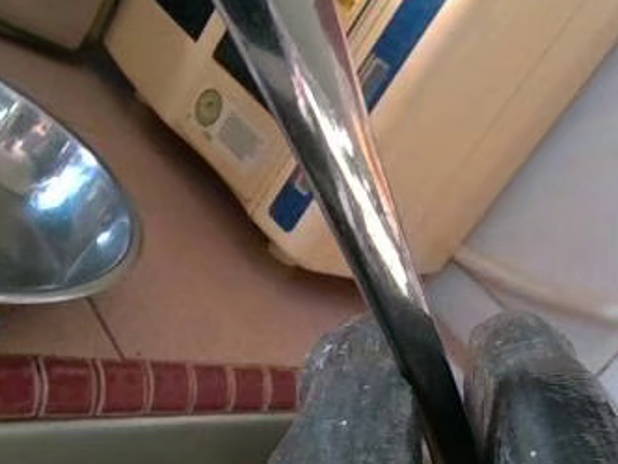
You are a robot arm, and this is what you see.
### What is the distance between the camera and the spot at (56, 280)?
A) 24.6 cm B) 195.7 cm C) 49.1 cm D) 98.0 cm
A) 24.6 cm

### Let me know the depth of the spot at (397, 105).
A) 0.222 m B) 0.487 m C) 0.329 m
C) 0.329 m

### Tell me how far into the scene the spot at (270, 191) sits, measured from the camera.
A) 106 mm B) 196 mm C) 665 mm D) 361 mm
D) 361 mm

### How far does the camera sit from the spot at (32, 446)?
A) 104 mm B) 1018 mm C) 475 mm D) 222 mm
D) 222 mm

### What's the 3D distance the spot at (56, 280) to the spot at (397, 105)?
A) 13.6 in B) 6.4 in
B) 6.4 in

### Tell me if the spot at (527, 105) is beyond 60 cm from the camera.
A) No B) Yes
A) No

